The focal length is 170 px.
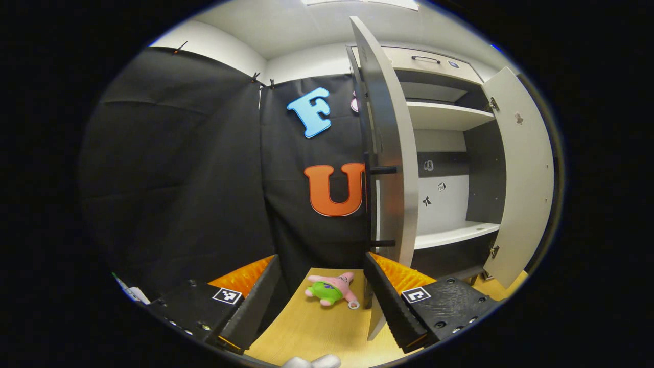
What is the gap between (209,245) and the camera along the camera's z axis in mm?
507

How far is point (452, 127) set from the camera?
450mm

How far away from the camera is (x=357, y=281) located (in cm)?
64.5

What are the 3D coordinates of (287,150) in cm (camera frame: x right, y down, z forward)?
(-19.6, -21.4, 82.6)

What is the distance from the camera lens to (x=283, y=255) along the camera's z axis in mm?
860

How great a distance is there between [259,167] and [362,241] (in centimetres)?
69.4

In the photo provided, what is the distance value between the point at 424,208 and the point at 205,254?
36.25 inches

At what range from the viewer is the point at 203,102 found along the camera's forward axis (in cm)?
49.5

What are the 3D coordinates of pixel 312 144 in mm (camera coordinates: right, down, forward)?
(-66, -247, 818)

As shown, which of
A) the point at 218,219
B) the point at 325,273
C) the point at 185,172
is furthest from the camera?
the point at 325,273

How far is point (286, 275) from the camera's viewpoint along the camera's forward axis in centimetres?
87.0

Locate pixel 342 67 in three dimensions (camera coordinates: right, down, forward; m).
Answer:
(0.114, -0.919, 0.828)

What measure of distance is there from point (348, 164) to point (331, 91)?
0.510 meters

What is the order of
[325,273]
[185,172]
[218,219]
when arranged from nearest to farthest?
[185,172], [218,219], [325,273]

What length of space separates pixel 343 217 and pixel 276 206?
360 mm

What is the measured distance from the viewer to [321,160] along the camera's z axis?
2.678ft

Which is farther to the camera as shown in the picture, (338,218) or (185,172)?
(338,218)

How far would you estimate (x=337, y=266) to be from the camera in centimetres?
83.7

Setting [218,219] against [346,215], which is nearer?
[218,219]

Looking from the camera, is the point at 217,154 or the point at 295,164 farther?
the point at 295,164

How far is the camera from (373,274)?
0.113 metres

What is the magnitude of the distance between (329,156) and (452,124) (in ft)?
1.952

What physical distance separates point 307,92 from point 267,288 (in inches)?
39.95
